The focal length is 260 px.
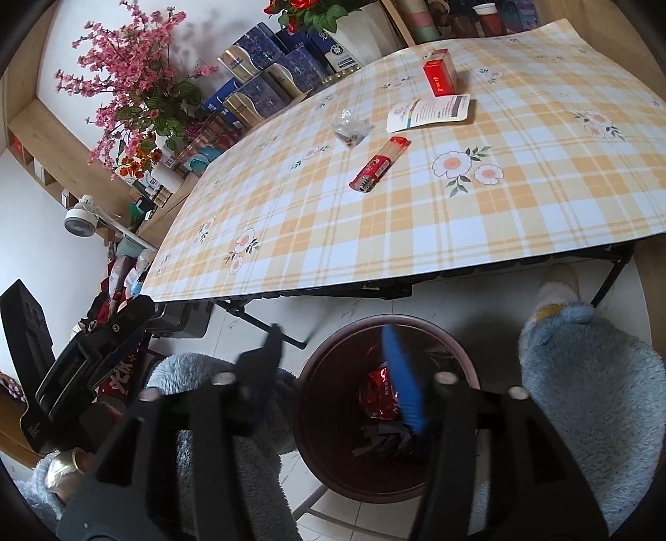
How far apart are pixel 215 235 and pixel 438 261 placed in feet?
1.20

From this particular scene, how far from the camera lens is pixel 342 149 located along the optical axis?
32.2 centimetres

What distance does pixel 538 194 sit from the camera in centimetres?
14.6

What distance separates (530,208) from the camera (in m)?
0.15

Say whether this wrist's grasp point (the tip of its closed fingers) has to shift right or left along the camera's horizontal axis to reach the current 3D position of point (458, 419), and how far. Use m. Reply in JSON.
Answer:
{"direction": "right", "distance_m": 0.034}

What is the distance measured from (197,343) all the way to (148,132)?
3.702 ft

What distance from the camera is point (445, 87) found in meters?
0.25

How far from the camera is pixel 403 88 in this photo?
345mm

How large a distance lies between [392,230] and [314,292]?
0.290 ft

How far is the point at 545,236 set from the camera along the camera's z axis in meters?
0.13

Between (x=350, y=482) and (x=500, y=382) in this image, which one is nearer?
(x=350, y=482)

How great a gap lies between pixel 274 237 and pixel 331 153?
145mm

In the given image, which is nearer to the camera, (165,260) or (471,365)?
(471,365)

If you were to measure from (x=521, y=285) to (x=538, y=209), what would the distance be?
526mm

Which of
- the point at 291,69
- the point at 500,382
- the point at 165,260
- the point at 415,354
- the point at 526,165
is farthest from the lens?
the point at 291,69

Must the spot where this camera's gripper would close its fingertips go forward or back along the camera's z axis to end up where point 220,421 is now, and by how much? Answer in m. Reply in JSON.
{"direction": "back", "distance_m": 0.072}

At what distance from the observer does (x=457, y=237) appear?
0.17 m

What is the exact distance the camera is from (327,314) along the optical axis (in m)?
0.83

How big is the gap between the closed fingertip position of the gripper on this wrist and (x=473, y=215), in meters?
0.14

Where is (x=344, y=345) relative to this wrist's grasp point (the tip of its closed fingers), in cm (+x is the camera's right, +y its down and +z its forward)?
(1.6, 8.2, 24.6)

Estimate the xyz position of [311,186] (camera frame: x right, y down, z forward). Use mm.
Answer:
(-28, -101, 311)

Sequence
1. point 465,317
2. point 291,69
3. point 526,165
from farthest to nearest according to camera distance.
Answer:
point 291,69 → point 465,317 → point 526,165

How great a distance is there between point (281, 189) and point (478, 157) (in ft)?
0.86

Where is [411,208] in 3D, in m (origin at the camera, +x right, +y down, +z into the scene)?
(0.066, -0.050, 0.209)

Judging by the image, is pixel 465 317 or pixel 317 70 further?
pixel 317 70

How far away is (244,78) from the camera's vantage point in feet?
2.35

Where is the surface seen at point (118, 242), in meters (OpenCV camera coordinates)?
(-1.839, -0.209, 1.610)
